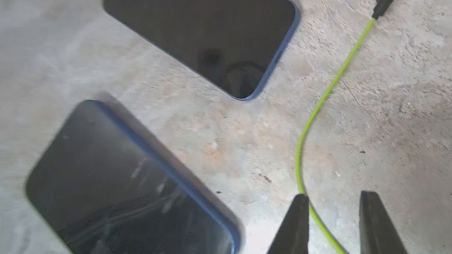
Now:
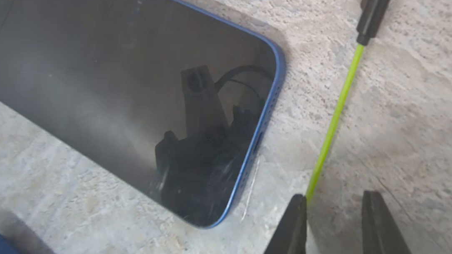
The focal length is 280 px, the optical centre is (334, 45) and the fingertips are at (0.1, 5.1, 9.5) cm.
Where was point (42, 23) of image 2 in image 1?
out of view
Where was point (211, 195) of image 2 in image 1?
[249, 81]
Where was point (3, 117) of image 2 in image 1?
[111, 34]
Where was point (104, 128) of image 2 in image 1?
[185, 41]
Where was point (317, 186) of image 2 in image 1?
[309, 84]
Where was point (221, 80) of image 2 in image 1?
[262, 21]
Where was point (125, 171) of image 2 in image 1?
[196, 66]
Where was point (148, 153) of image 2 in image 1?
[211, 58]
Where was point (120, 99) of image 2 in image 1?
[199, 26]
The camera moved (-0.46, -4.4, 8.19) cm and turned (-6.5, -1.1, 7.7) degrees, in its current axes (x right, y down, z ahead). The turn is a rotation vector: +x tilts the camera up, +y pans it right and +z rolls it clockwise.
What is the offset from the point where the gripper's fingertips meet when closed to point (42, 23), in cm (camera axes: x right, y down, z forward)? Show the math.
Same point in image 1: out of view, so can't triangulate
Depth ≈ 13.1 cm
Right of the camera = (x - centre x) · depth / focal length = (42 - 334) · 13.1 / 280 = -13.7 cm
Down from the camera = (y - centre y) · depth / focal length = (23 - 45) · 13.1 / 280 = -1.0 cm
Offset = (right, down, depth) - fingertips = (-13.7, -1.0, 13.1) - (0.1, 5.1, 9.5) = (-13.8, -6.1, 3.6) cm
Is that point where the fingertips would close? no
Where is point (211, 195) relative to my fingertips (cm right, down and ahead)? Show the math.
Same point in image 1: (249, 81)
Lens distortion: small
Corrected for the turn = (249, 81) rotated by (6.5, 1.1, -7.7) degrees = (259, 60)
Disparity in y = 60 - 195 = -135 px
Pixels from centre = 60 - 45 = 15 px
Depth = (focal length · move down - pixels from centre · move ahead) / disparity = (280 · (-4.4) - 15 · 8.19) / (-135) = (-1232 - 122.85) / (-135) = -1354.85 / (-135) = 10.0 cm
Right of the camera ≈ -4.4 cm
Down from the camera ≈ 5.0 cm
Offset = (right, down, depth) - fingertips = (-4.4, 5.0, 10.0) - (0.1, 5.1, 9.5) = (-4.5, -0.1, 0.5) cm
Is that point where the fingertips would close? maybe
